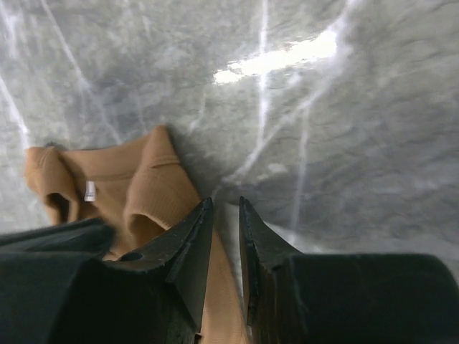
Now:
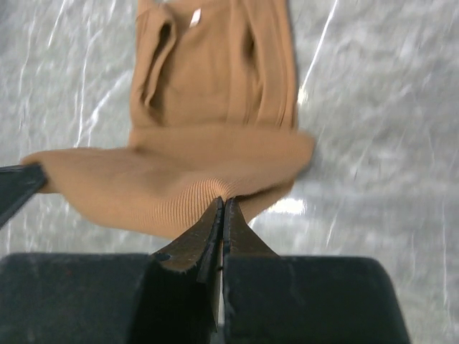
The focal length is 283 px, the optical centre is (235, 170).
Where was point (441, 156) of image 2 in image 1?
out of view
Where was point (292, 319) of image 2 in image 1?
on the gripper
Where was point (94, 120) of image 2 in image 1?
hidden
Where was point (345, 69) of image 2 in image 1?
hidden
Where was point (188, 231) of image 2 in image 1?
on the gripper
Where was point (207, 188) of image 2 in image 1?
out of view
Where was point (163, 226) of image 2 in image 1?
out of view
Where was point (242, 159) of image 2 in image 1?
out of view
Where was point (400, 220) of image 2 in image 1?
out of view
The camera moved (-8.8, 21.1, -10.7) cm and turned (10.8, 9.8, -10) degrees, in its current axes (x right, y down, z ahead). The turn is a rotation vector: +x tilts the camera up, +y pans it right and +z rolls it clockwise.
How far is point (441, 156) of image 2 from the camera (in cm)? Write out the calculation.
Same point in image 1: out of view, so can't triangulate
Estimated depth ≈ 22.8 cm
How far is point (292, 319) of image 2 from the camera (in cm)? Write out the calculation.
Same point in image 1: it moves with the camera, so can't triangulate
Estimated depth ≈ 2.9 cm
